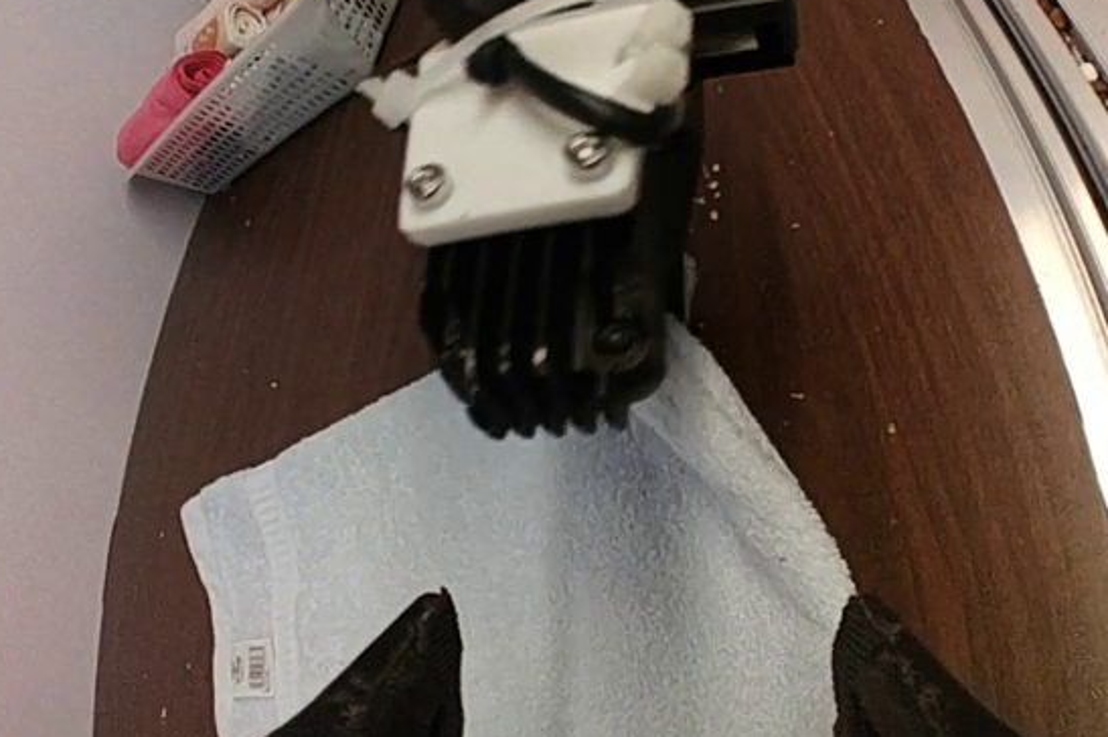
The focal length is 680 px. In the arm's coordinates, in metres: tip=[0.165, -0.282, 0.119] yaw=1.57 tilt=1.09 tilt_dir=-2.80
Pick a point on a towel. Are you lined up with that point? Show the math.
Towel: at (647, 580)
Going straight down, the gripper lands at: (845, 641)
Gap right in the image ~ -0.061 m
Gap up in the image ~ 0.024 m
Image right, in the arm's axes = (cos(yaw), sin(yaw)) = (cos(1.57), sin(1.57)) = (0.001, 1.000)
Image up, in the arm's axes = (-sin(yaw), cos(yaw)) = (-1.000, 0.001)
Move = gap right * image right + gap up * image up = -0.061 * (0.001, 1.000) + 0.024 * (-1.000, 0.001) = (-0.024, -0.061) m
Goal = tip + move = (0.165, -0.282) + (-0.024, -0.061) = (0.141, -0.343) m
Distance to move = sqrt((-0.024)**2 + (-0.061)**2) = 0.066 m
Lined up (within 0.02 m)? 0.066 >= 0.02, so no
